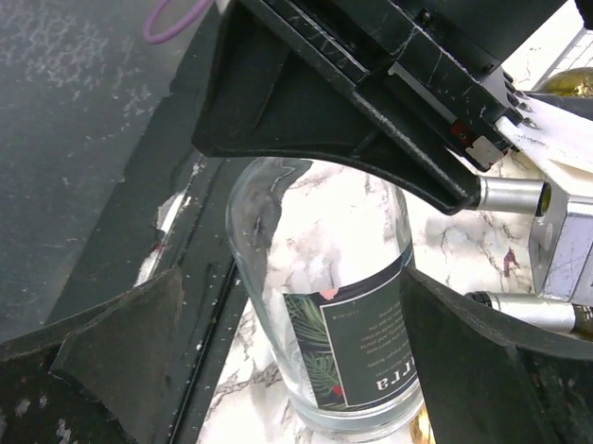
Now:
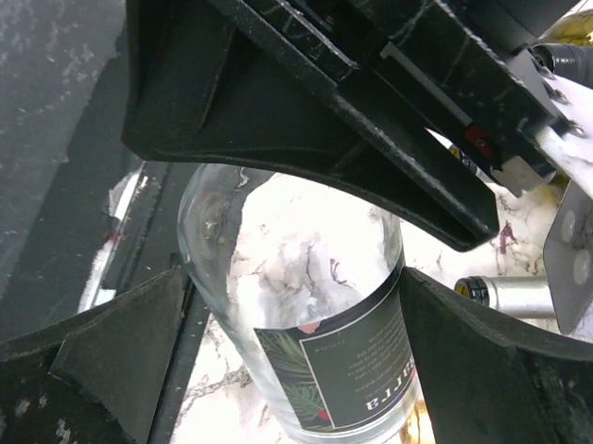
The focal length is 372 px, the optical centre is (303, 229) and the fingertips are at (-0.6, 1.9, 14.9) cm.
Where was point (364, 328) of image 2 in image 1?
[376, 301]
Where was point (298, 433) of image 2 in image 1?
[314, 415]
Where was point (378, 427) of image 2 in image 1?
[387, 414]
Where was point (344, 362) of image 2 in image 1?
[358, 333]
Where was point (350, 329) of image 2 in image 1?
[364, 299]
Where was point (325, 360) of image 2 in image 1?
[341, 328]
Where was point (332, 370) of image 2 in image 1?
[347, 340]
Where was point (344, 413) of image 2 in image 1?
[357, 389]
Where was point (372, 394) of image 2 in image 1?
[382, 373]
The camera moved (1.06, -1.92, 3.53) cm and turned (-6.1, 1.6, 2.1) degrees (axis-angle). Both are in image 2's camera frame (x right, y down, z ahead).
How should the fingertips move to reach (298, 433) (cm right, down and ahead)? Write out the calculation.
Match in image 1: (314, 415)
Lens distortion: small
Without the rotation = (314, 415) rotated by (6.1, -1.6, -2.1) degrees = (309, 367)
Parallax in y = 367 - 433 = -66 px
Pixels from centre = 367 - 229 = 138 px
Depth = (focal length × move down - pixels from centre × move ahead) / parallax = (372 × (-1.92) - 138 × 3.53) / (-66) = (-714.24 - 487.14) / (-66) = -1201.38 / (-66) = 18.2 cm
Right of the camera = (x - centre x) × depth / focal length = (298 - 303) × 18.2 / 372 = -0.2 cm
Down from the camera = (y - centre y) × depth / focal length = (433 - 229) × 18.2 / 372 = 10.0 cm
From the fingertips = (right, down, depth) - fingertips = (-0.2, 10.0, 18.2) - (-0.6, 1.9, 14.9) = (0.4, 8.1, 3.3) cm
Would closing now pinch that exact spot? no
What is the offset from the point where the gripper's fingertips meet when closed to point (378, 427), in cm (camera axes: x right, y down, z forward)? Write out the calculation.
Match in image 1: (387, 414)
Lens distortion: small
Without the rotation = (387, 414) rotated by (6.1, -1.6, -2.1) degrees = (378, 363)
Parallax in y = 363 - 427 = -64 px
Pixels from centre = 363 - 229 = 134 px
Depth = (focal length × move down - pixels from centre × move ahead) / parallax = (372 × (-1.92) - 134 × 3.53) / (-64) = (-714.24 - 473.02) / (-64) = -1187.26 / (-64) = 18.6 cm
Right of the camera = (x - centre x) × depth / focal length = (378 - 303) × 18.6 / 372 = 3.8 cm
Down from the camera = (y - centre y) × depth / focal length = (427 - 229) × 18.6 / 372 = 9.9 cm
From the fingertips = (right, down, depth) - fingertips = (3.8, 9.9, 18.6) - (-0.6, 1.9, 14.9) = (4.4, 8.0, 3.7) cm
Would closing now pinch that exact spot? no
